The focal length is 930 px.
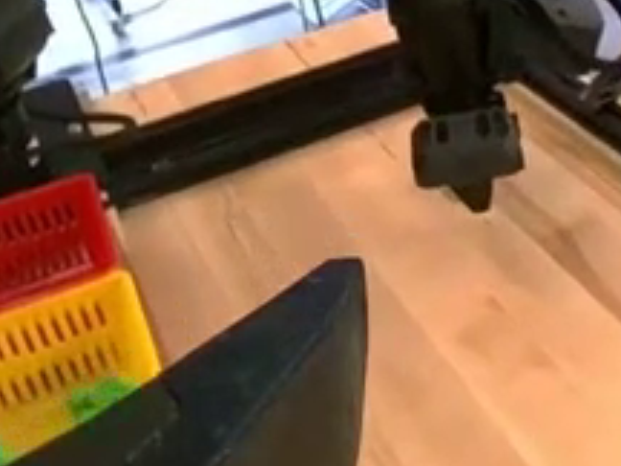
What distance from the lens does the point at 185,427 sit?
0.232 ft

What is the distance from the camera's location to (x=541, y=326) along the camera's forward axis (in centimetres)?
48.2

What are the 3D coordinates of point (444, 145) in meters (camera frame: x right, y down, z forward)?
(0.068, -0.044, 0.465)

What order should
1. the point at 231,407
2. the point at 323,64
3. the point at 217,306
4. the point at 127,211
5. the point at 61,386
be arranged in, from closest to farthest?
1. the point at 231,407
2. the point at 61,386
3. the point at 217,306
4. the point at 127,211
5. the point at 323,64

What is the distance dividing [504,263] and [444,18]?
14.8 centimetres

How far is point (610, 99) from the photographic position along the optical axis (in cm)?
60.2

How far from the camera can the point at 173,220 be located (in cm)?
63.4

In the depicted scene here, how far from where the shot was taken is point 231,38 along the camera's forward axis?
2931 millimetres

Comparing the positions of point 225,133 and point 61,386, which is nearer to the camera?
point 61,386

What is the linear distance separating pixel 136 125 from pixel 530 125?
0.968 feet

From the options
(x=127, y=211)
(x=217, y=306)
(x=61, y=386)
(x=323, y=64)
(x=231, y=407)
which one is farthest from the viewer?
(x=323, y=64)

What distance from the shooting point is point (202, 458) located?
0.217ft

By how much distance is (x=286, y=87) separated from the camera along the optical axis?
0.725m

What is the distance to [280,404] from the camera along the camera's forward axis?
0.077 meters

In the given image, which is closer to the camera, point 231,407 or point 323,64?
point 231,407

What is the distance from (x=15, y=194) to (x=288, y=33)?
2345 mm

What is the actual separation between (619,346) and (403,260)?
0.467 ft

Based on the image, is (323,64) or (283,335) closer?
(283,335)

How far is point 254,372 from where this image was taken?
0.258ft

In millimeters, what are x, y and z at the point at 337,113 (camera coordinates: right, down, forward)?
(22, -88, 688)

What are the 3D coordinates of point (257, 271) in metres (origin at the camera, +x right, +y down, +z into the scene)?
(-0.029, 0.022, 0.573)

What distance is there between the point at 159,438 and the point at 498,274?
0.468 metres
